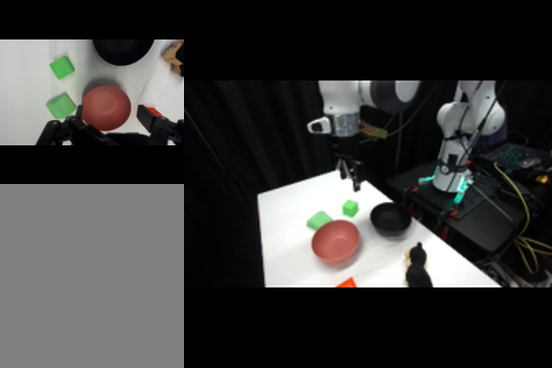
Q1. Is the separation between the red bowl at (107,107) and the camera under 27 centimeters?
A1. nope

Q2. Give me the depth of pixel (3,55). No need to be exact.
A2. 36 centimeters

Q3. Quick one: depth of pixel (50,87)? No need to be exact.
A3. 39 centimeters

Q4. Pixel (73,86) further away than pixel (16,130)?
A4. nope

